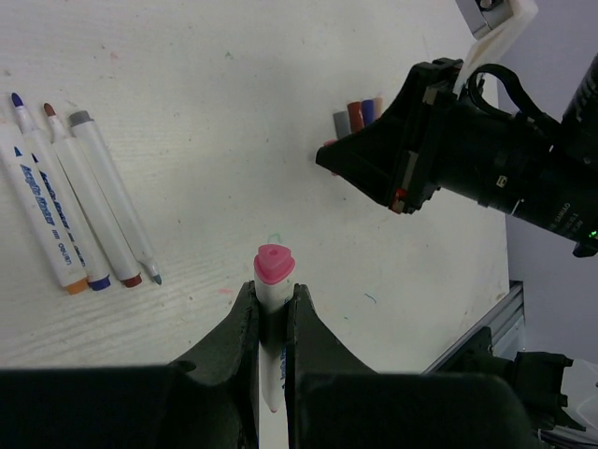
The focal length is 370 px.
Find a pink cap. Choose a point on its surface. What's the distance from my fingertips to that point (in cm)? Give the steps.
Where the fingertips would meet: pixel (284, 287), depth ~ 14.8 cm
Pink cap: pixel (273, 262), depth ~ 11.0 cm
Forward = object depth - fingertip depth = 11.0 - 14.8 = -3.8 cm
Right of the fingertips ~ -0.1 cm
Down from the fingertips ~ -1.4 cm
Distance = sqrt(forward**2 + right**2 + down**2) = sqrt((-3.8)**2 + (-0.1)**2 + (-1.4)**2) = 4.1 cm
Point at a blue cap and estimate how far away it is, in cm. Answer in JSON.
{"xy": [100, 284], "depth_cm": 20.9}
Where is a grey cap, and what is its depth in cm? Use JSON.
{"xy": [79, 117], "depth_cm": 20.2}
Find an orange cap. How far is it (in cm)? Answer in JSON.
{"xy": [79, 285], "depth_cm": 20.1}
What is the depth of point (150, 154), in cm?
23.7
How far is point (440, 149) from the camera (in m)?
0.230
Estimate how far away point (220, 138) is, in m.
0.272
